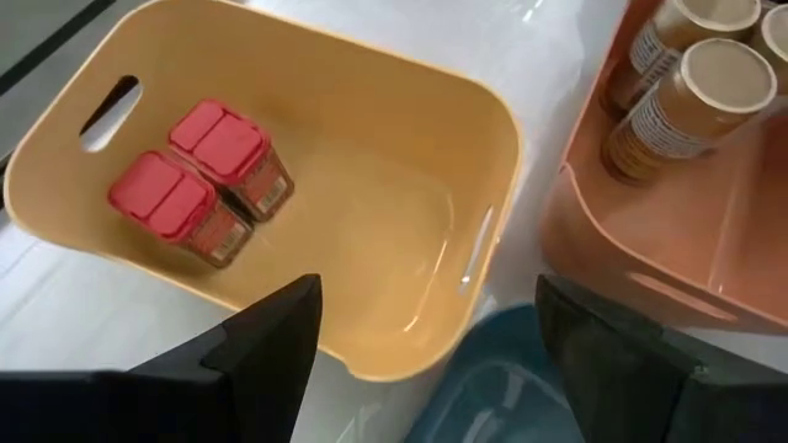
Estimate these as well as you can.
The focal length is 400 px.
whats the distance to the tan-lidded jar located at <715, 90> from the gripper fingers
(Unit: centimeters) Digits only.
28.2
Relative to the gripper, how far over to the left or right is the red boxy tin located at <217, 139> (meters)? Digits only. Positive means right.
-0.139
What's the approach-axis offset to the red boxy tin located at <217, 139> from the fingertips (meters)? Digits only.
0.189
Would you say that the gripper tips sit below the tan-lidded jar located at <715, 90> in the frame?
yes
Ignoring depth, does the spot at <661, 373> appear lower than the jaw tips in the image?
yes
